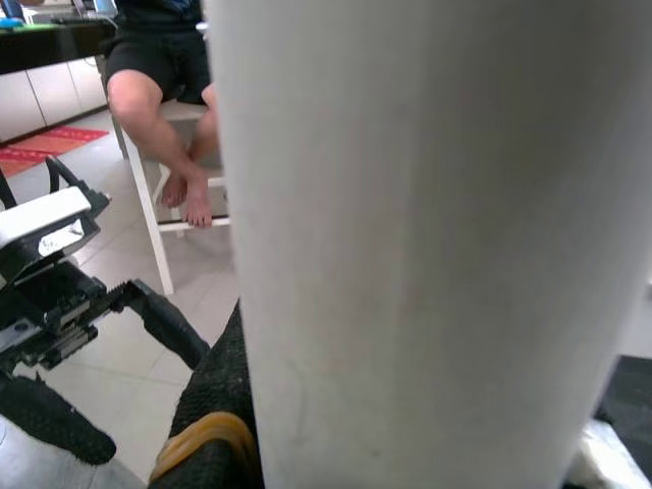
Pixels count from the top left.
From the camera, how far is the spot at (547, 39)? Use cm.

3.6 cm

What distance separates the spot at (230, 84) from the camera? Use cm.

4.9 cm

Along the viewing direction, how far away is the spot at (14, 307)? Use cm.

21.4 cm

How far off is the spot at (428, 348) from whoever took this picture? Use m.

0.051 m

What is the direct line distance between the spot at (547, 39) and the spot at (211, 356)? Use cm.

6.6 cm

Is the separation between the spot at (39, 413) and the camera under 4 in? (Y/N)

N

